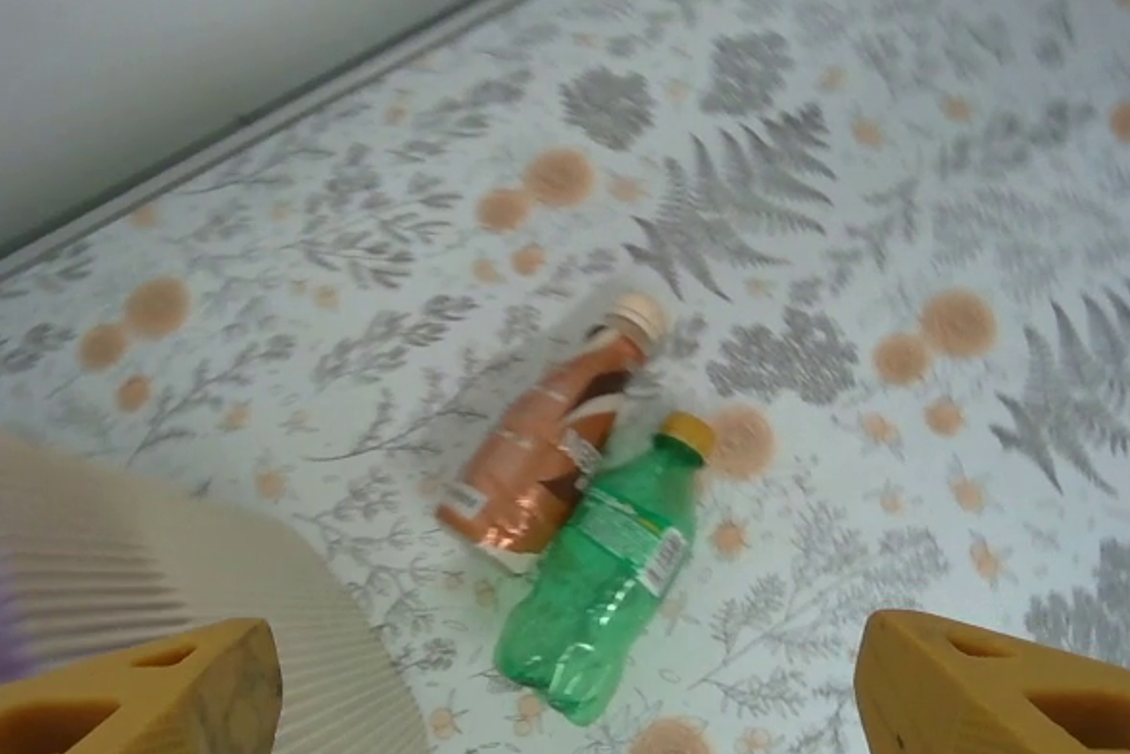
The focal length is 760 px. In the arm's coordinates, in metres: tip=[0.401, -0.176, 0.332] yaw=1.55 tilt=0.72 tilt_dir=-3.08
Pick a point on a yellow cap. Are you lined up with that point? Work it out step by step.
Yellow cap: at (687, 433)
Going straight down, the gripper lands at: (609, 600)
Error right in the picture ≈ 0.042 m
Error up in the picture ≈ 0.083 m
Picture right, in the arm's axes = (cos(yaw), sin(yaw)) = (cos(1.55), sin(1.55)) = (0.021, 1.000)
Picture up, in the arm's axes = (-sin(yaw), cos(yaw)) = (-1.000, 0.021)
Move = error right × picture right + error up × picture up = 0.042 × (0.021, 1.000) + 0.083 × (-1.000, 0.021) = (-0.082, 0.044) m
New position = tip + move = (0.401, -0.176) + (-0.082, 0.044) = (0.319, -0.132) m
Length of the move = √((-0.082)² + 0.044²) = 0.093 m
Lined up (within 0.02 m)? 0.093 ≥ 0.02, so no
